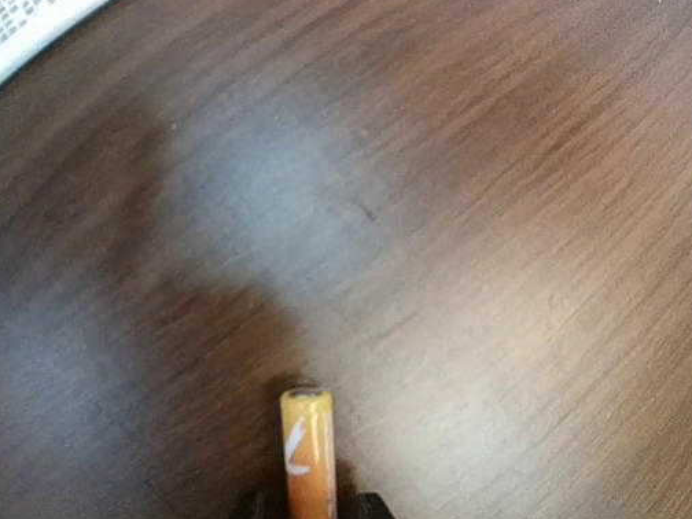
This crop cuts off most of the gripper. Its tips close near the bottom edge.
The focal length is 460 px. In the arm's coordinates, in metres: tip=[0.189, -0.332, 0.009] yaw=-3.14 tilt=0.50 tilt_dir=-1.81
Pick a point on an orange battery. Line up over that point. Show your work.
Orange battery: at (305, 407)
Spot straight below the gripper: (312, 513)
Gap right in the image ≈ -0.003 m
Gap up in the image ≈ 0.026 m
Image right, in the arm's axes = (cos(yaw), sin(yaw)) = (cos(-3.14), sin(-3.14)) = (-1.000, -0.002)
Image up, in the arm's axes = (-sin(yaw), cos(yaw)) = (0.002, -1.000)
Move = gap right * image right + gap up * image up = -0.003 * (-1.000, -0.002) + 0.026 * (0.002, -1.000) = (0.003, -0.026) m
New position = tip + move = (0.189, -0.332) + (0.003, -0.026) = (0.192, -0.358) m
Distance to move = sqrt(0.003^2 + (-0.026)^2) = 0.026 m
Lined up before the move (within 0.02 m)? 0.026 >= 0.02, so no
